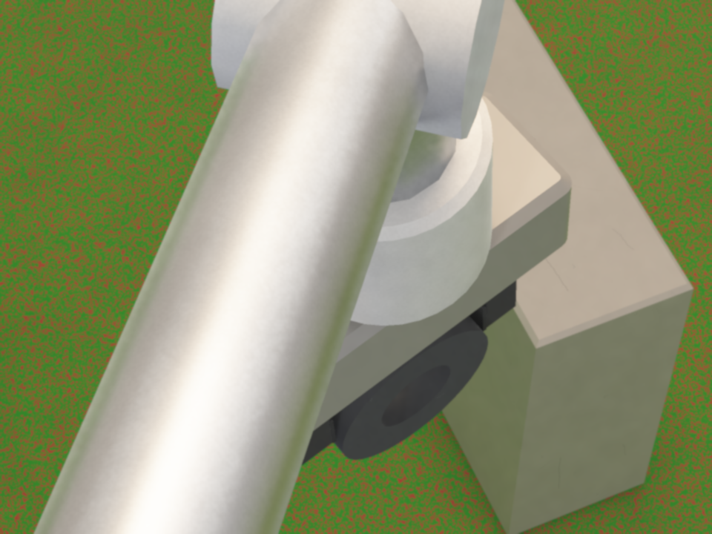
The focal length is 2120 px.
Operator: How far does the camera sit from the spot at (360, 321) (m)? Digits only.
Robot: 0.648
Operator: Has the spot at (63, 486) got more than 0.3 m of space between it and the camera? Answer yes or no.
Robot: Yes.
Operator: How far away from the viewer does the spot at (342, 8) sit (m)? Digits only.
Robot: 0.507
